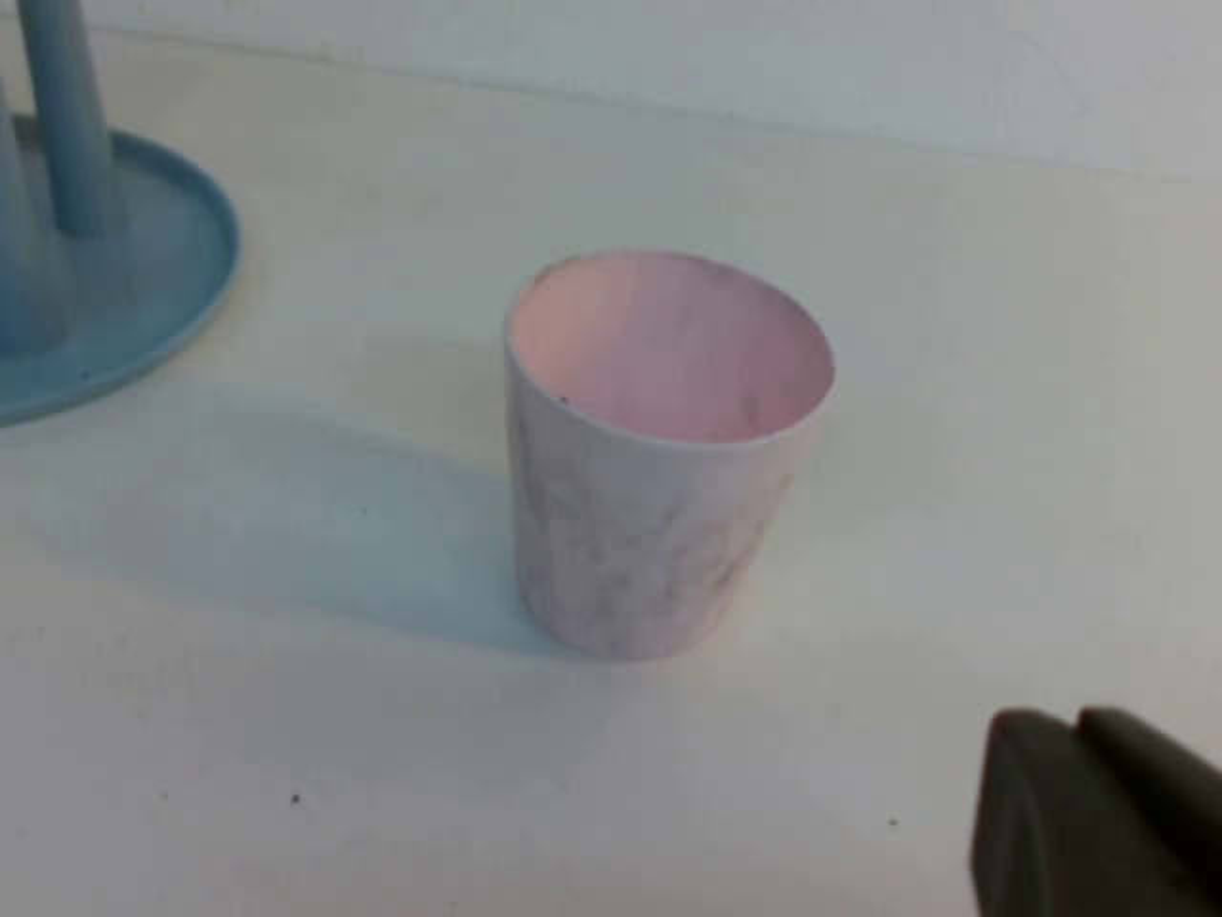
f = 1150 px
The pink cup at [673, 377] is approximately 0.068m in width.
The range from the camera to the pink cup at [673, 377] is 0.314m.
